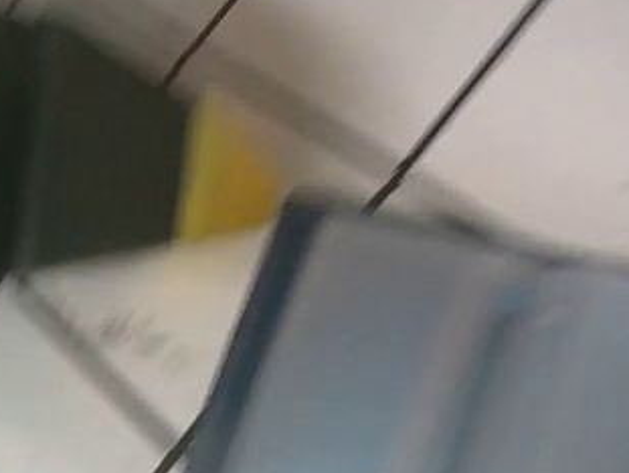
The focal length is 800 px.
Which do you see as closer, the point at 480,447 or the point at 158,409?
the point at 480,447

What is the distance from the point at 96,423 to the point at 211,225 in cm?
8.3

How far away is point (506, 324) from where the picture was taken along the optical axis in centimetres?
18.8

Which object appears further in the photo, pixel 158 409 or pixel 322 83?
pixel 322 83

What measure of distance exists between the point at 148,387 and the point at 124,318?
26mm

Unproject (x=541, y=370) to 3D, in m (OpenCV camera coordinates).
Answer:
(0.053, 0.031, 0.180)

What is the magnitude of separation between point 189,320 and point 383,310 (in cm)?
6.6

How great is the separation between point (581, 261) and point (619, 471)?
55mm

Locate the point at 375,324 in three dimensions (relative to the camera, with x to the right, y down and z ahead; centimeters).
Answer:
(1.6, 2.3, 20.3)

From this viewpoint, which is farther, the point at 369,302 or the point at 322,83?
the point at 322,83

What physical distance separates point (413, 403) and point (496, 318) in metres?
0.029

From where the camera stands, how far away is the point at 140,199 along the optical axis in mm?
184

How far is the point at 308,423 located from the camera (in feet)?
0.652

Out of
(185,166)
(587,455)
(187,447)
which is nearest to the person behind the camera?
(587,455)

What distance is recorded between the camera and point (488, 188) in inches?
8.52

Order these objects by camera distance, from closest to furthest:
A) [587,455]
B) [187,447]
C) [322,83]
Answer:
[587,455], [187,447], [322,83]

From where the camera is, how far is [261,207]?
0.218 metres

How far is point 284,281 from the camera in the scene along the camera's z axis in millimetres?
219

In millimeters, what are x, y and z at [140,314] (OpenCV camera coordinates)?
(-53, 24, 248)

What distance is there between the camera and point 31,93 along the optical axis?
0.587ft

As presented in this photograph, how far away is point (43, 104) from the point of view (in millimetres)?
176

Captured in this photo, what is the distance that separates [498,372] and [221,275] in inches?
3.69

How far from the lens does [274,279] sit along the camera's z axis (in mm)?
220
